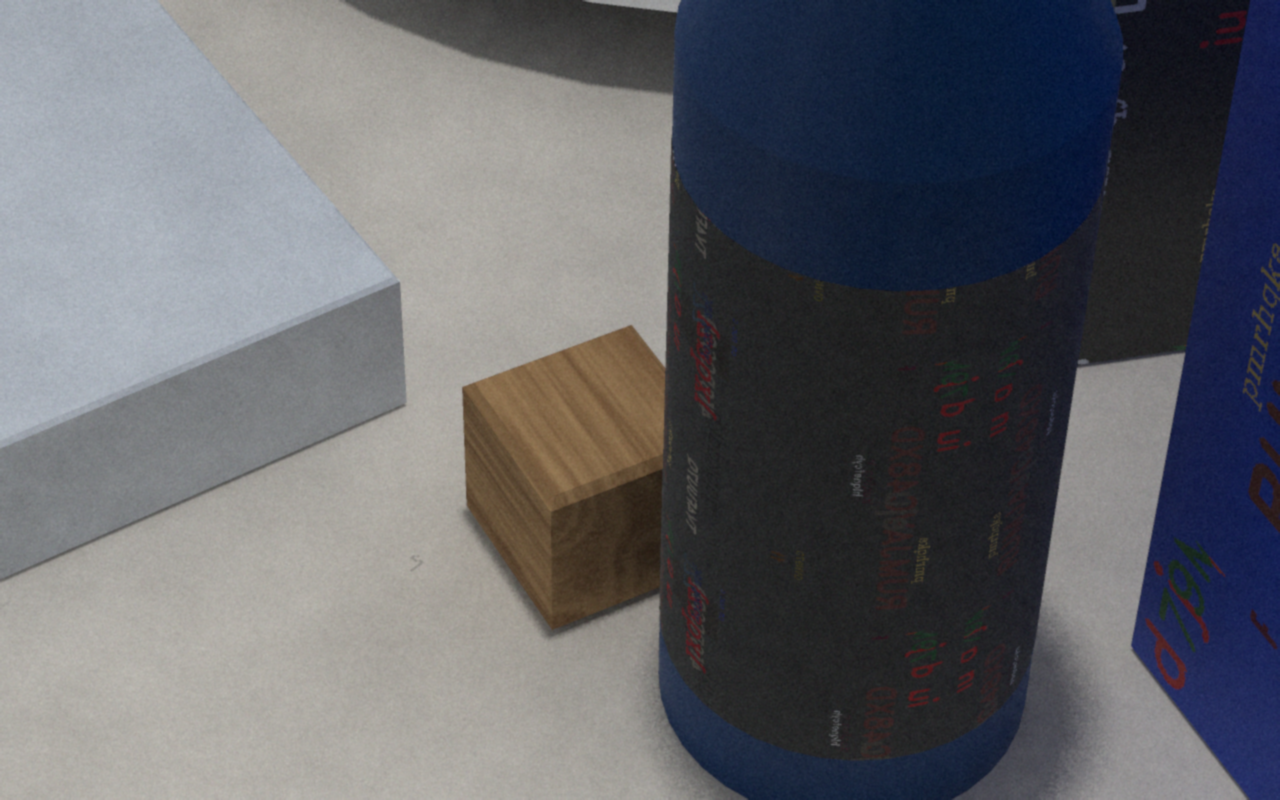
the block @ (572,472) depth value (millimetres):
484
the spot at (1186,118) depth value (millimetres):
508
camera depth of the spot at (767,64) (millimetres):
387
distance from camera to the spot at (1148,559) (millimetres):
485
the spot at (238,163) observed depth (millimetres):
534
